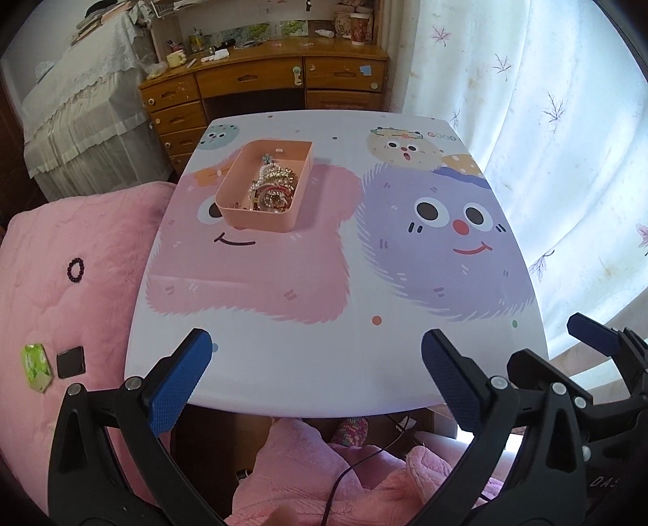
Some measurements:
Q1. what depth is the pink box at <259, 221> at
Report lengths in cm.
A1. Around 36.2 centimetres.

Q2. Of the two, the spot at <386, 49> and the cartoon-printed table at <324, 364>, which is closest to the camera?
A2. The nearer one is the cartoon-printed table at <324, 364>.

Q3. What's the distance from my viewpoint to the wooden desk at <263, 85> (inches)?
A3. Close to 35.1 inches.

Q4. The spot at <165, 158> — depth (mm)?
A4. Its depth is about 1275 millimetres.

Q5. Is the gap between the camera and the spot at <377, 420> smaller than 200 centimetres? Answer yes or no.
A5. Yes

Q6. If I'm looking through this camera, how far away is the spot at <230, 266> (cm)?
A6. 35.1 centimetres from the camera.

